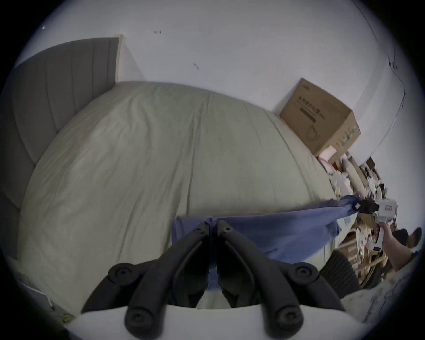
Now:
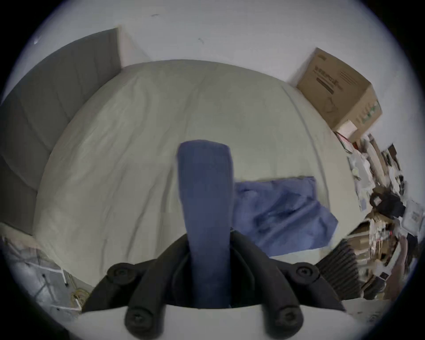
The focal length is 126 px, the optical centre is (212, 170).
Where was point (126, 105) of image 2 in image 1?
[123, 126]
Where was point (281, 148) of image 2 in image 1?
[275, 179]
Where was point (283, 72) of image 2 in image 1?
[268, 101]
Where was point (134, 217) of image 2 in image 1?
[149, 257]
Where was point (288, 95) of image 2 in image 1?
[274, 125]
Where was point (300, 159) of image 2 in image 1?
[291, 187]
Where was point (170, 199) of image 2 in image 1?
hidden
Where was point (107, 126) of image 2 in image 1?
[103, 148]
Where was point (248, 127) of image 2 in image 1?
[246, 161]
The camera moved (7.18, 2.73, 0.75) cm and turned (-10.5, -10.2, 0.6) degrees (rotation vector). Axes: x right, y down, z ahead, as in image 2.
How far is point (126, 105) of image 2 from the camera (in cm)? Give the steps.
Same point in image 1: (123, 126)
Lens distortion: too large to triangulate
Depth ≈ 33.1 cm
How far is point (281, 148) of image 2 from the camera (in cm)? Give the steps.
Same point in image 1: (275, 179)
Lens distortion: too large to triangulate
Depth ≈ 33.9 cm
